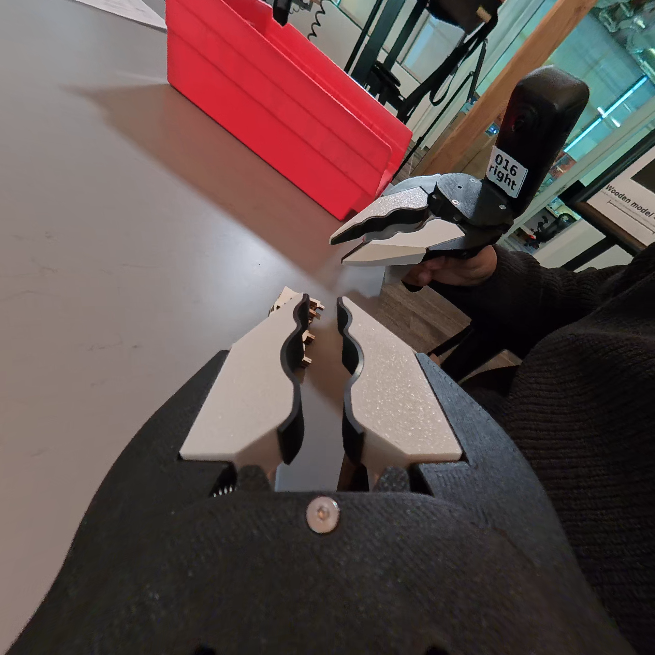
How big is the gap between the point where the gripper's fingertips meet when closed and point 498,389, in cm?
20.2

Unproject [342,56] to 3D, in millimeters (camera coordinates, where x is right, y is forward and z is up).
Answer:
(244, 4519, 4452)

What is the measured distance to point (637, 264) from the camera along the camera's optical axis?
256mm

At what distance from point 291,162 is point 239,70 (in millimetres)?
97

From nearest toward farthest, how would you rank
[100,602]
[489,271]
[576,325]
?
[100,602], [576,325], [489,271]

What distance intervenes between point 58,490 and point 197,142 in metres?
0.32

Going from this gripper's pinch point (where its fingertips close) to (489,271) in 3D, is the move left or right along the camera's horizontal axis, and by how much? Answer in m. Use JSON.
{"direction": "right", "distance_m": 0.176}

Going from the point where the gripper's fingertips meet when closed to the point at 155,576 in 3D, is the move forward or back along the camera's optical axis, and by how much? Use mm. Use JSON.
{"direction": "back", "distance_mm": 110}

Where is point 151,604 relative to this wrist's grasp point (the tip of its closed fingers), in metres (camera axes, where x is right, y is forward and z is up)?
(-0.026, -0.112, -0.055)

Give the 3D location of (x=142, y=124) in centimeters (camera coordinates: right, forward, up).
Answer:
(-17.7, 26.2, 19.4)

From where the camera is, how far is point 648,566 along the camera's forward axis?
13.0cm

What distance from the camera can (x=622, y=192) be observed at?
552mm

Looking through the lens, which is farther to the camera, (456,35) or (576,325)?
(456,35)

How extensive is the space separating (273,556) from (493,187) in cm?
30.8

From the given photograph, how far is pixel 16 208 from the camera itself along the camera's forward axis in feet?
0.52

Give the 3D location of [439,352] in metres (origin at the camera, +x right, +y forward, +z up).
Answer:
(0.377, 0.921, -0.085)

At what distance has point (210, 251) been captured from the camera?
21.8 centimetres

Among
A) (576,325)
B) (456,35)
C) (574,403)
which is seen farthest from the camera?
(456,35)

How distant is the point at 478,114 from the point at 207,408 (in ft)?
9.58

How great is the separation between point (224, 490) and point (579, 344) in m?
0.27

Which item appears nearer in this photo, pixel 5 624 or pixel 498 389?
pixel 5 624

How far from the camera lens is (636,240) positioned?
21.37 inches

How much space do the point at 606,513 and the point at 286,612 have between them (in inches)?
7.90

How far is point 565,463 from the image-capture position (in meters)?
0.17

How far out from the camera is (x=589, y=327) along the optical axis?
0.23m

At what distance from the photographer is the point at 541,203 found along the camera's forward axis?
3373 millimetres

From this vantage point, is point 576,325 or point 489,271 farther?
point 489,271
